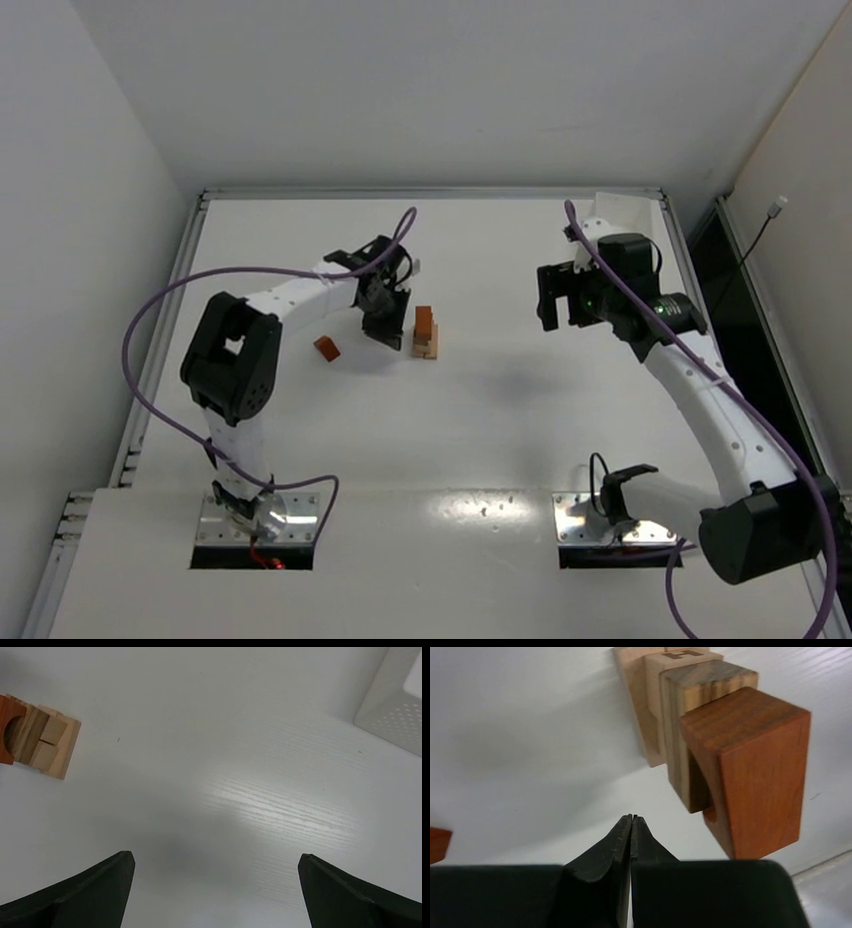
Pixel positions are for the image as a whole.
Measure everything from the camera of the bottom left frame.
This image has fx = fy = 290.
(1) Robot, how far forward along the tool axis is the white perforated box near (413, 700) from your fingertips? [inches]
Solution: 6.3 in from the fingertips.
(2) Figure out whether the white perforated box near (413, 700) lies left or right of the hand.
Solution: I'm going with right.
